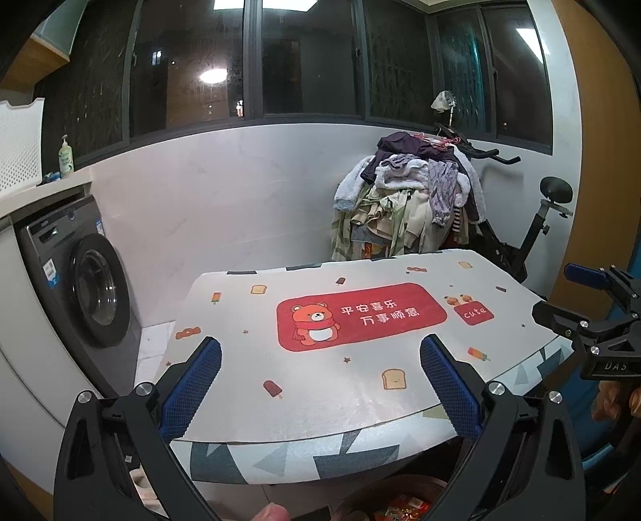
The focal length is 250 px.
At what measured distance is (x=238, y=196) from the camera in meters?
1.165

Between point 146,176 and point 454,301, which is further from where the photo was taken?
point 146,176

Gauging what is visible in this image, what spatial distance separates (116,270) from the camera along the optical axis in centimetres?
89.0

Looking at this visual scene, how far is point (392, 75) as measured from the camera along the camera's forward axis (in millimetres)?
1400

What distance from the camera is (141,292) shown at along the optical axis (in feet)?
3.650

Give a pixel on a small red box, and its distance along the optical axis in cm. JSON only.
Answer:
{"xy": [473, 313], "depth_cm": 49.9}

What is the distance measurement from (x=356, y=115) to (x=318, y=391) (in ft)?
5.340

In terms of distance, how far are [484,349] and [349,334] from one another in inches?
11.20

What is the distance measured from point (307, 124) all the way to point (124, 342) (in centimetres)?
145.8

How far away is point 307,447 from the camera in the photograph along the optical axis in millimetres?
273

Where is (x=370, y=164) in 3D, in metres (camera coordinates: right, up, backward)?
(0.259, 0.510, -1.145)

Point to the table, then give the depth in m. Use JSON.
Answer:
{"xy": [401, 405], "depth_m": 0.323}

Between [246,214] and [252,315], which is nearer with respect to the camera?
[252,315]

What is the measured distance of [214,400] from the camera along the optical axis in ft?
1.096

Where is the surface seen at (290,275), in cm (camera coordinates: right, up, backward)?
(-8.0, -2.6, -70.5)

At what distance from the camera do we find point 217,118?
108.9 cm

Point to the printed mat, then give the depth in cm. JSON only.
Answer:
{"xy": [361, 317], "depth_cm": 52.6}

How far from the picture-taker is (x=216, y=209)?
1142mm

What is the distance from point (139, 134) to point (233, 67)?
63.5 centimetres

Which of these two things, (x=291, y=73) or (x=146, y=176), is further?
(x=291, y=73)
